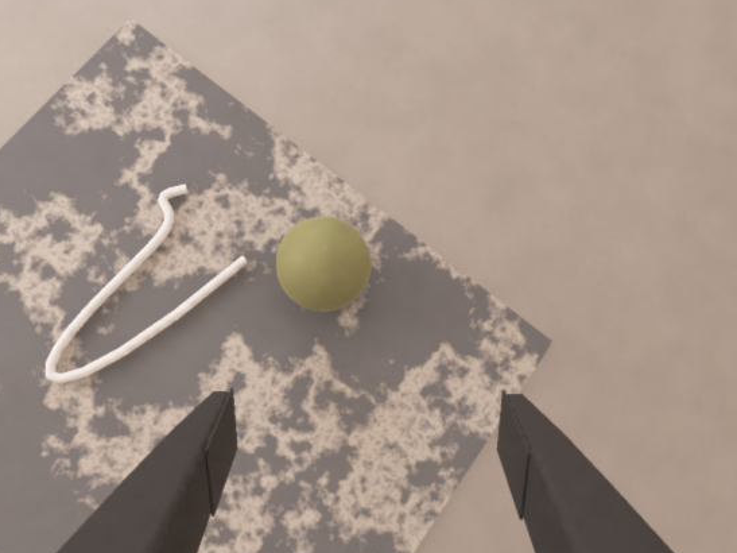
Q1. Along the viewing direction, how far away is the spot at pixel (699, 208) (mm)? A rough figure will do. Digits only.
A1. 517

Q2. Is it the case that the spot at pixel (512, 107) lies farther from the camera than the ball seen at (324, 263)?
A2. yes

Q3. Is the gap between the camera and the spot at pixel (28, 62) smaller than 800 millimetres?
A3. yes

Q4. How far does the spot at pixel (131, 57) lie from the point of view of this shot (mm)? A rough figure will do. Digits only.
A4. 471

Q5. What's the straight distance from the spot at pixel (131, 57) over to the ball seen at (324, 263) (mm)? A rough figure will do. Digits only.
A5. 237

